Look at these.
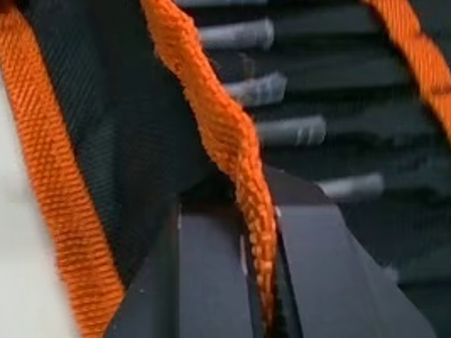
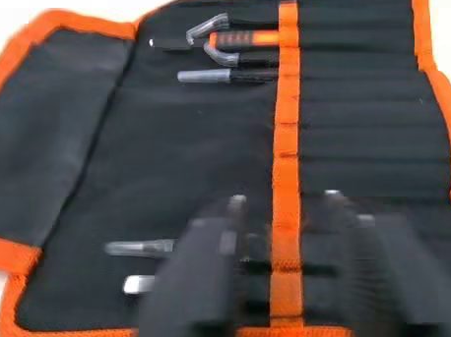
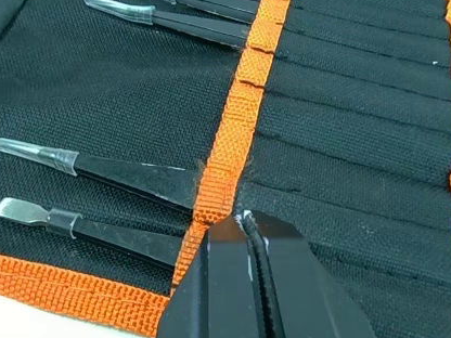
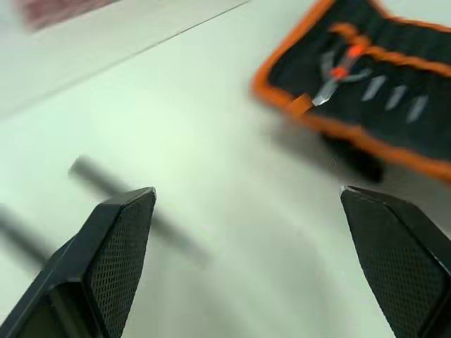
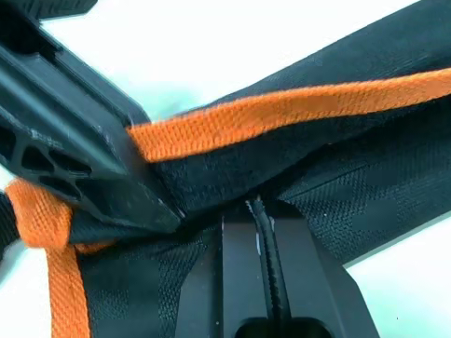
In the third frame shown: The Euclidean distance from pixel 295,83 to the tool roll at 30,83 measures 8.1cm.
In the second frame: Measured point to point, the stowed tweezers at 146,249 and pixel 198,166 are 3.8cm apart.
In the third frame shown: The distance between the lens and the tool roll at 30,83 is 12.8cm.
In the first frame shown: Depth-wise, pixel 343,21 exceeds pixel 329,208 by 8.4cm.
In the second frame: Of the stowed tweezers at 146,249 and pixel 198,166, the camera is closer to the stowed tweezers at 146,249.
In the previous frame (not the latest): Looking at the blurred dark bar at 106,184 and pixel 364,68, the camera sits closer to the blurred dark bar at 106,184.
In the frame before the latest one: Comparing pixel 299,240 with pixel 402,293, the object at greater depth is pixel 299,240.
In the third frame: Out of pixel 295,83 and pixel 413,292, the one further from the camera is pixel 295,83.
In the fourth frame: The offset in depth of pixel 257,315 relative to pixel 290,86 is -7.4cm.
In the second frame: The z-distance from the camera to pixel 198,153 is 15.3cm.
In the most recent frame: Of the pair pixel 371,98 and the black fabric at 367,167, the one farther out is the black fabric at 367,167.
